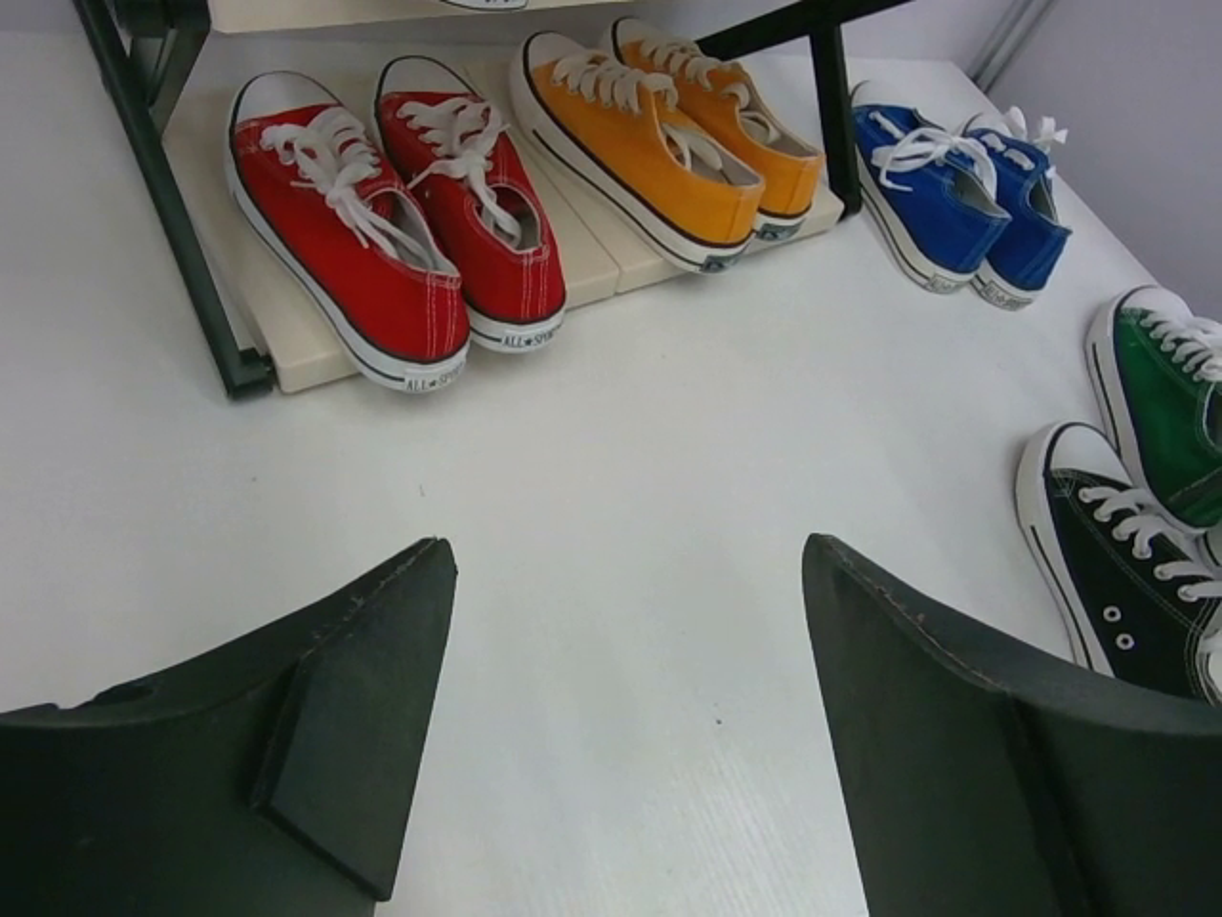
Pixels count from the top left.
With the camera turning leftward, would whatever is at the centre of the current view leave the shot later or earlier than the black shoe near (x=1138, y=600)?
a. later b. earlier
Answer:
a. later
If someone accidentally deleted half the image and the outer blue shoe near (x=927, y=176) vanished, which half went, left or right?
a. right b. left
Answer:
a. right
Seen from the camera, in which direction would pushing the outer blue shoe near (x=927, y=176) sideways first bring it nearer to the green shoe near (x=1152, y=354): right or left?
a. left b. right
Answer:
b. right
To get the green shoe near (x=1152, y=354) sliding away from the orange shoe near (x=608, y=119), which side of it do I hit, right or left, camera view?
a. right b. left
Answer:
b. left
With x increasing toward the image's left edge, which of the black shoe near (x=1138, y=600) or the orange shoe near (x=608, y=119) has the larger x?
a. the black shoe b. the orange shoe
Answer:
b. the orange shoe
